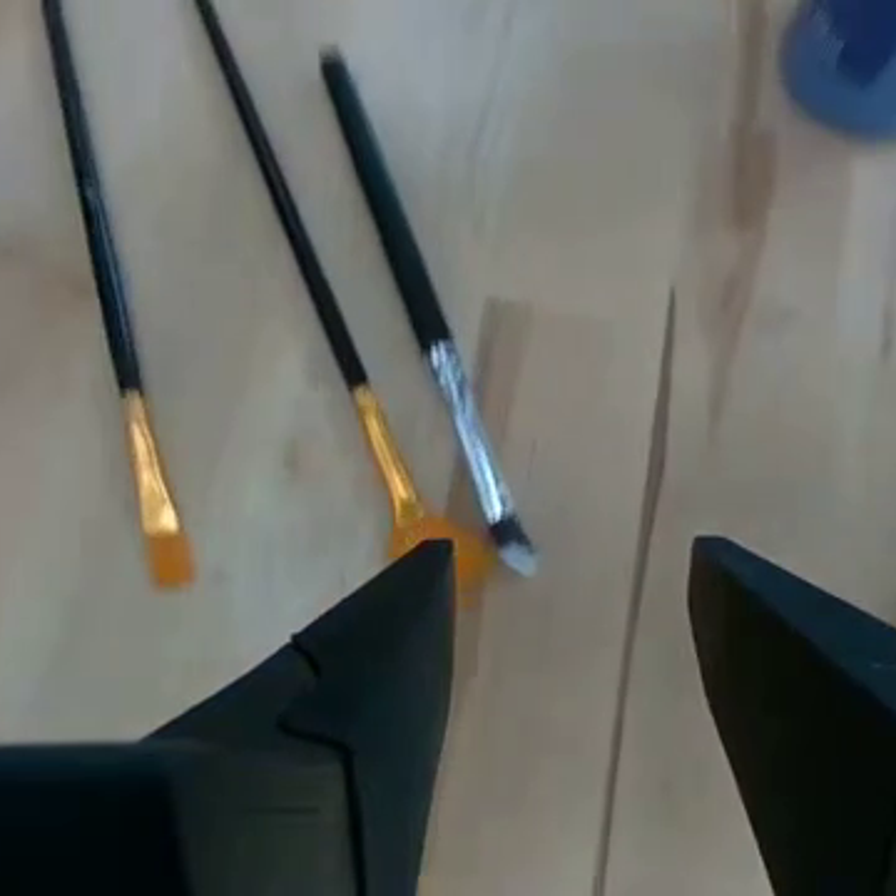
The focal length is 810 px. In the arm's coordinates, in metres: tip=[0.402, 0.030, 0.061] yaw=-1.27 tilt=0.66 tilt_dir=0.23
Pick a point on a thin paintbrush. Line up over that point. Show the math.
Thin paintbrush: pixel (409, 272)
Spot straight below the gripper: (545, 621)
Error right in the image ≈ -0.032 m
Error up in the image ≈ 0.080 m
Image right, in the arm's axes = (cos(yaw), sin(yaw)) = (cos(-1.27), sin(-1.27)) = (0.296, -0.955)
Image up, in the arm's axes = (-sin(yaw), cos(yaw)) = (0.955, 0.296)
Move = error right × image right + error up × image up = -0.032 × (0.296, -0.955) + 0.080 × (0.955, 0.296) = (0.067, 0.054) m
Goal = tip + move = (0.402, 0.030) + (0.067, 0.054) = (0.469, 0.084) m
Length of the move = √(0.067² + 0.054²) = 0.086 m
Lined up already (within 0.02 m)? 0.086 ≥ 0.02, so no
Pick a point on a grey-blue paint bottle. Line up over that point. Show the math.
Grey-blue paint bottle: pixel (884, 58)
Spot straight below the gripper: (545, 621)
Error right in the image ≈ 0.078 m
Error up in the image ≈ 0.127 m
Image right, in the arm's axes = (cos(yaw), sin(yaw)) = (cos(-1.27), sin(-1.27)) = (0.296, -0.955)
Image up, in the arm's axes = (-sin(yaw), cos(yaw)) = (0.955, 0.296)
Move = error right × image right + error up × image up = 0.078 × (0.296, -0.955) + 0.127 × (0.955, 0.296) = (0.144, -0.037) m
Goal = tip + move = (0.402, 0.030) + (0.144, -0.037) = (0.546, -0.007) m
Length of the move = √(0.144² + (-0.037)²) = 0.149 m
Lined up already (within 0.02 m)? 0.149 ≥ 0.02, so no
